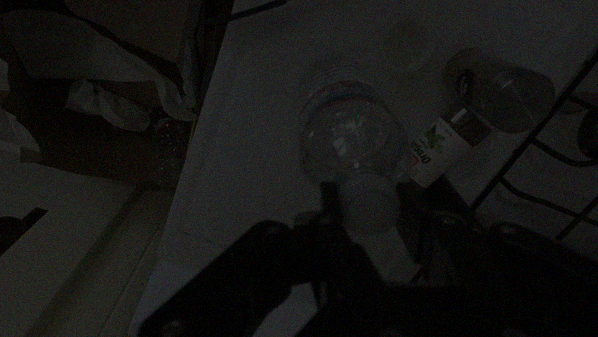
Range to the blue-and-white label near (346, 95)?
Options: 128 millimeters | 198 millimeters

198 millimeters

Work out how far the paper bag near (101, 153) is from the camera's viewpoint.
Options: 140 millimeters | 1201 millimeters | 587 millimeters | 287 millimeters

587 millimeters

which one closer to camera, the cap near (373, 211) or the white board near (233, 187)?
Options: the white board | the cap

the cap

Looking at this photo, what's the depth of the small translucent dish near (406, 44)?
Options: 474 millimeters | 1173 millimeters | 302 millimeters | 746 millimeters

302 millimeters

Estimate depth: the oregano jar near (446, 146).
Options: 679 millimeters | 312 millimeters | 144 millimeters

312 millimeters

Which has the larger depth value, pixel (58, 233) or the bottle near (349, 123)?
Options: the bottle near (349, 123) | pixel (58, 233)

pixel (58, 233)

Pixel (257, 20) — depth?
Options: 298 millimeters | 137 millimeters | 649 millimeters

298 millimeters

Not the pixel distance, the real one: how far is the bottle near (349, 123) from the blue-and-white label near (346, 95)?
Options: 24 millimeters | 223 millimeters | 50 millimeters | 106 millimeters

24 millimeters

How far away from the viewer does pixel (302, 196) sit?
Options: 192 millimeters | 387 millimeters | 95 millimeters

387 millimeters

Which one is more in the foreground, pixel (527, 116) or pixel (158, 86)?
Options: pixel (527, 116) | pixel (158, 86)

pixel (527, 116)

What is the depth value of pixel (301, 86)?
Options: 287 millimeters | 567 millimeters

287 millimeters

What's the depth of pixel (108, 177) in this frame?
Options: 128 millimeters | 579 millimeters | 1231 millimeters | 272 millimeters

579 millimeters

